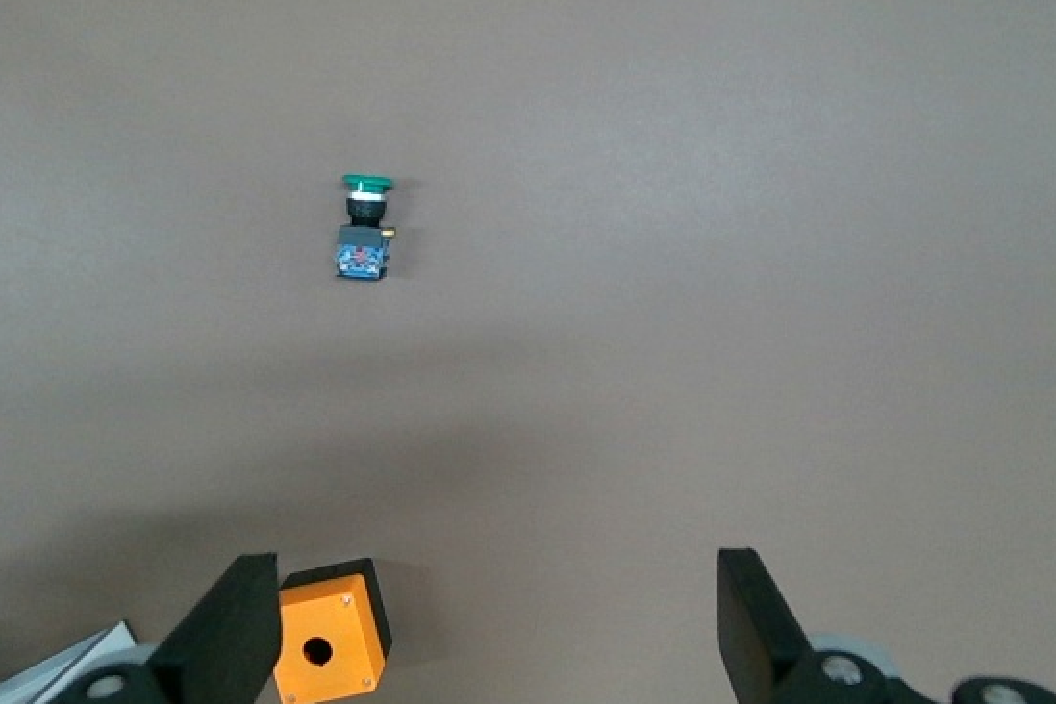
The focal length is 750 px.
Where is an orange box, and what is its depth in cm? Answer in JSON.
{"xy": [337, 631], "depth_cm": 54.7}
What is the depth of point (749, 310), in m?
0.595
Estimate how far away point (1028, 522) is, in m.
0.609
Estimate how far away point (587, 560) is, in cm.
61.0
